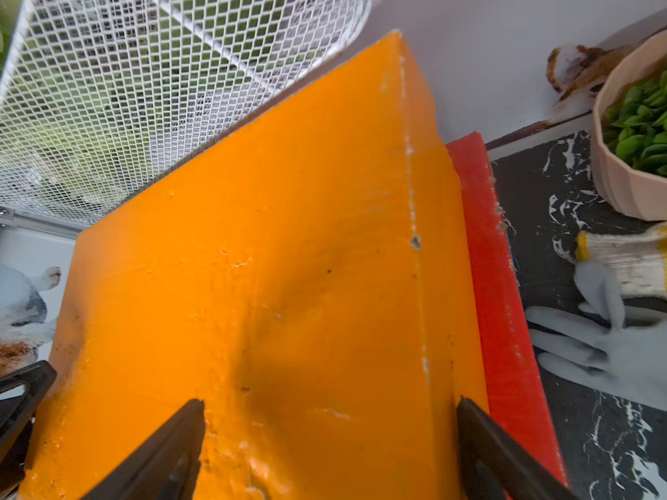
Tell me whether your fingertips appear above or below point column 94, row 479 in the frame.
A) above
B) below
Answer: A) above
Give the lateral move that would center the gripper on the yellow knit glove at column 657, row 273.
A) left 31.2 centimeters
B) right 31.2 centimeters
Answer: B) right 31.2 centimeters
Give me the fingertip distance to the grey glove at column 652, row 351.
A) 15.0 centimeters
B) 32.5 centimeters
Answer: B) 32.5 centimeters
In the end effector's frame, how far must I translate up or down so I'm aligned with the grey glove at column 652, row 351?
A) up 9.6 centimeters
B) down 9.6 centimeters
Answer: B) down 9.6 centimeters
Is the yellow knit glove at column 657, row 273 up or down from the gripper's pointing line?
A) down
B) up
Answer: A) down
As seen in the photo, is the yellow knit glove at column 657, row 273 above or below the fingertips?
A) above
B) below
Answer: A) above
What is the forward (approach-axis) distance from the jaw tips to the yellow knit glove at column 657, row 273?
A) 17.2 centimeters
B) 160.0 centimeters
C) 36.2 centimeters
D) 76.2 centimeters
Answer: A) 17.2 centimeters
